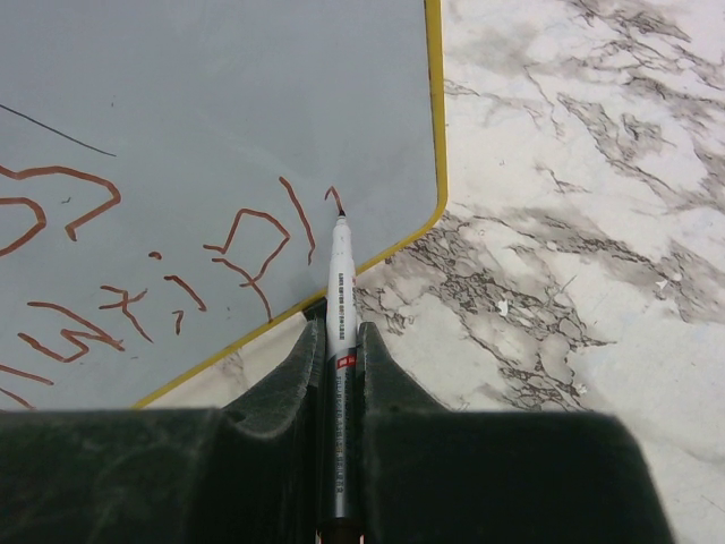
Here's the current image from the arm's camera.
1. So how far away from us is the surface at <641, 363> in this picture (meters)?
0.223 m
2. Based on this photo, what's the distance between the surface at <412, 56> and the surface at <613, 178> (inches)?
6.8 in
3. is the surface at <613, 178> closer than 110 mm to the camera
no
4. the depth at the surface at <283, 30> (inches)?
4.9 in
